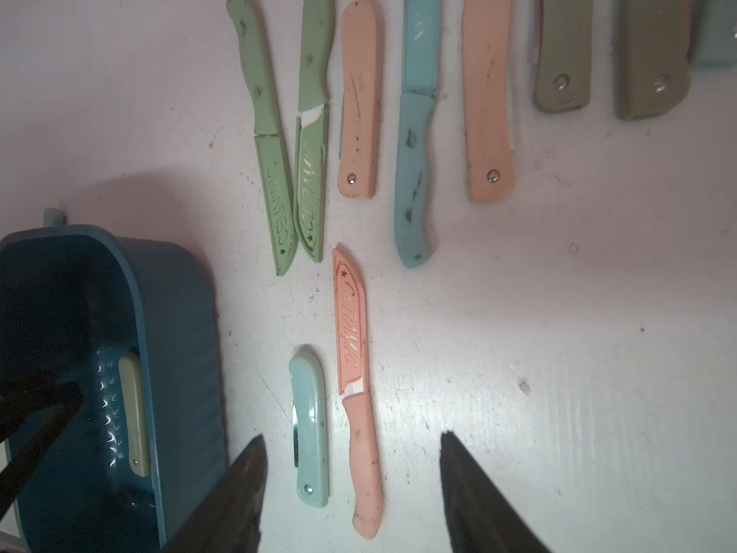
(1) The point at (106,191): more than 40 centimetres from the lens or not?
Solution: No
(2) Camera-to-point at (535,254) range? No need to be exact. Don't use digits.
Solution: Seventeen centimetres
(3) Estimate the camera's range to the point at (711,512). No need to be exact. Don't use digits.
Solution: Fifteen centimetres
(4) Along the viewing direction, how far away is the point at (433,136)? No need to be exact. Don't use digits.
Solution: Eighteen centimetres
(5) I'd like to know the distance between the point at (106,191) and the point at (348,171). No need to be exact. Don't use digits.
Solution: Twenty-three centimetres
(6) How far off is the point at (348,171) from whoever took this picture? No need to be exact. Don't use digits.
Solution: Eighteen centimetres
